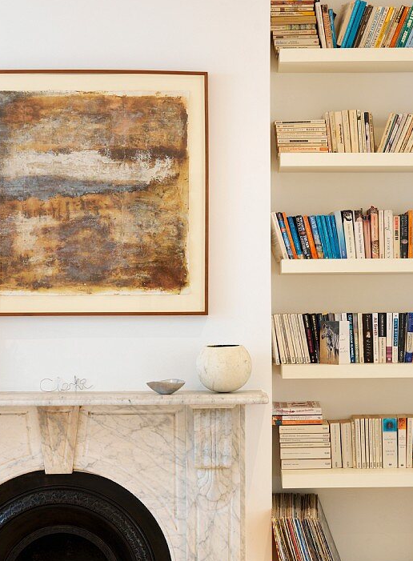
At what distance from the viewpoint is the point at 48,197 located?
2761 mm

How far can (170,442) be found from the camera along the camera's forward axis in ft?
9.00

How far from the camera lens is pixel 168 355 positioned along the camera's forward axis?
2.81 metres

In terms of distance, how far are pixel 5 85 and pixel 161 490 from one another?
1.58 m

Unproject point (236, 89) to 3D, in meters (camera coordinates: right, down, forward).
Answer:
(0.11, -0.71, 2.85)

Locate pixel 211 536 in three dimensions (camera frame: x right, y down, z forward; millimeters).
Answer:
(18, 919, 2715)

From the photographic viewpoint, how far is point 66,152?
277cm

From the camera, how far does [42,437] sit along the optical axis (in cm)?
269

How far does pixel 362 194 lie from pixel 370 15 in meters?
0.70

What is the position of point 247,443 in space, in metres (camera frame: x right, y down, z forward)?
(0.15, 0.61, 2.82)

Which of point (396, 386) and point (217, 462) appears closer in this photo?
point (217, 462)

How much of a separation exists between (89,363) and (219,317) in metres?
0.51

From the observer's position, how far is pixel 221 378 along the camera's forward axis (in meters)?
2.62

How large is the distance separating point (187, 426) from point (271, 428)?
35 cm

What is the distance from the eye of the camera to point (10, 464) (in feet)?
8.85

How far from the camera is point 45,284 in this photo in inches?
108

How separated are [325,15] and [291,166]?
629 mm

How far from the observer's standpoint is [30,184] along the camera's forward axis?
9.05ft

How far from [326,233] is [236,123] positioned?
56 cm
